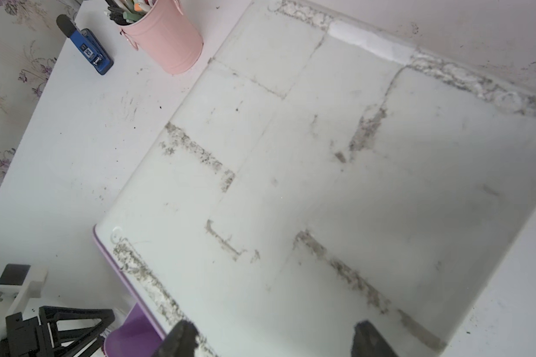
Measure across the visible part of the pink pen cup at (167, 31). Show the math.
Actual size ≈ 10.6 cm
Endpoints: (147, 13), (197, 59)
Size in the image = √((197 - 147)² + (59 - 13)²) = 68 px
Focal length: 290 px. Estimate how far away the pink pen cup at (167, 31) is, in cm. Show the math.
Depth = focal length × actual size / size in the image = 290 × 10.6 / 68 = 45.2 cm
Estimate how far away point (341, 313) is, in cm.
12.4
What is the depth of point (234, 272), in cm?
14.5
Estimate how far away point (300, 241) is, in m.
0.138
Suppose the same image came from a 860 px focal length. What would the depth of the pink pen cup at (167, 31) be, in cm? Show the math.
Depth = focal length × actual size / size in the image = 860 × 10.6 / 68 = 134.1 cm
